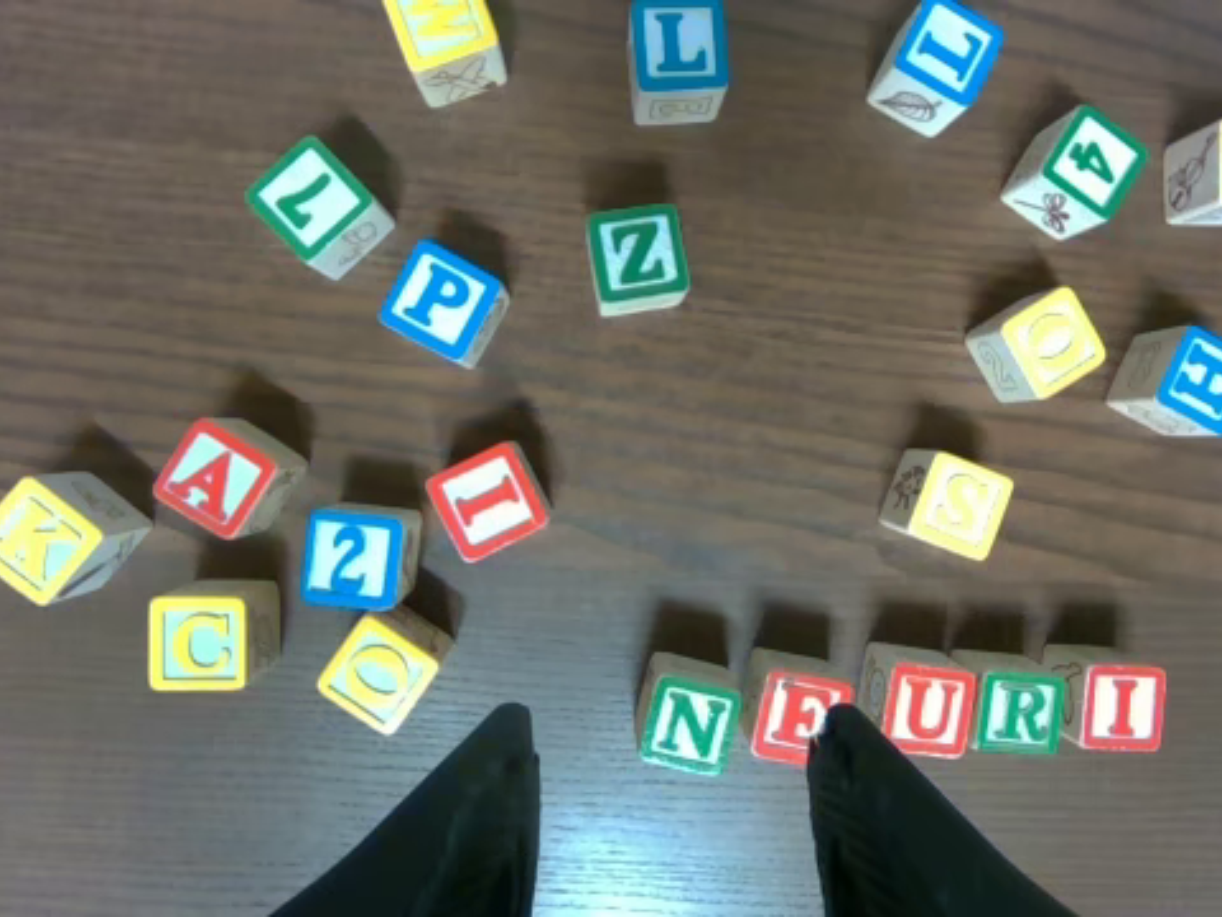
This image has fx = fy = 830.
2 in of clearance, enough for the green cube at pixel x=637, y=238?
yes
